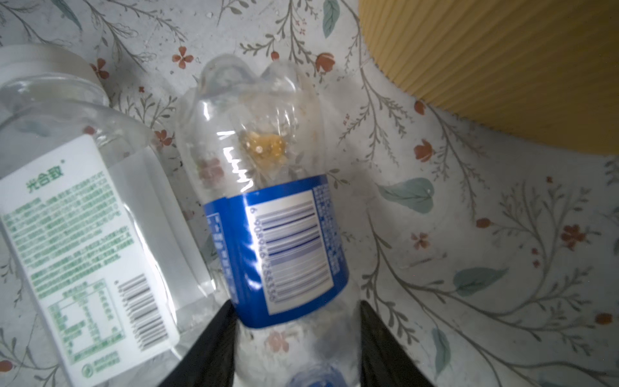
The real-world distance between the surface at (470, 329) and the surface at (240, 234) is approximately 5.8 inches.
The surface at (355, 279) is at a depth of 5.1 inches.
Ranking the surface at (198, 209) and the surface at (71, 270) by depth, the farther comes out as the surface at (198, 209).
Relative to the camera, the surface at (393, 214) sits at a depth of 5.1 inches.
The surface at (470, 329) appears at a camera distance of 5.0 inches.
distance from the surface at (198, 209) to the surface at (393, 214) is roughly 4.7 inches
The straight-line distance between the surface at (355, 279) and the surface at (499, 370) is 3.8 inches.
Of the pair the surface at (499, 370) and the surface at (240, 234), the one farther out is the surface at (499, 370).
